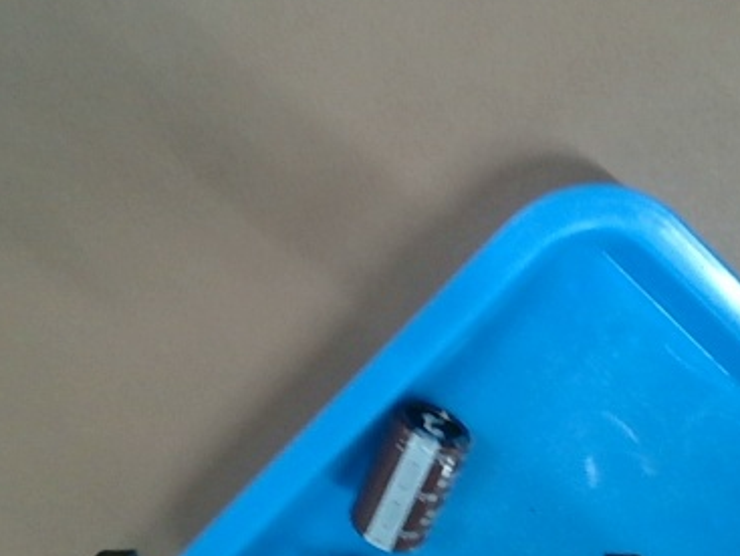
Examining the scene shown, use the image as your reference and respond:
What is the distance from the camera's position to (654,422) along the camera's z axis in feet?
0.91

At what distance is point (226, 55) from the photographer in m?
0.27

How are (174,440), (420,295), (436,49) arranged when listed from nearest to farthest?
(436,49), (420,295), (174,440)

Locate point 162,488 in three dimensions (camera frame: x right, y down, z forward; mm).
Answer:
(-81, 83, 309)

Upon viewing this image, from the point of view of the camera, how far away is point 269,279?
28.4 centimetres

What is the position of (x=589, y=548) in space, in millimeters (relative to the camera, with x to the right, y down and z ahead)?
(85, 105, 293)

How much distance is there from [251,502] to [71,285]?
104mm

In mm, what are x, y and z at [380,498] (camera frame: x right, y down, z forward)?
(4, 76, 266)

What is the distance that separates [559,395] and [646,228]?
7.5cm

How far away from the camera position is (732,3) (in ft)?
0.80

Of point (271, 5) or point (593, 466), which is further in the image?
point (593, 466)

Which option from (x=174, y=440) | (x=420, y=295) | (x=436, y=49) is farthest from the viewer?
(x=174, y=440)

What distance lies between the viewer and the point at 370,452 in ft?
0.95

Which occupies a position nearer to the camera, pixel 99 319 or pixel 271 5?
pixel 271 5

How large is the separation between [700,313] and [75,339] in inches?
8.79

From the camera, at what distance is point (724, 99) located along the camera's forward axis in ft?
0.82

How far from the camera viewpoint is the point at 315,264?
28.1 centimetres

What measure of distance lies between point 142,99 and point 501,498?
0.19 m

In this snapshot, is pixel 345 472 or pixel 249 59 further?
pixel 345 472

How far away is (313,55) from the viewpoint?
26.4 centimetres

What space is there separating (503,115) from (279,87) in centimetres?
7.6

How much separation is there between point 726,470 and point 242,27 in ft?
0.77

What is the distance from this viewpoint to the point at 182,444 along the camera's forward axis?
0.996 feet
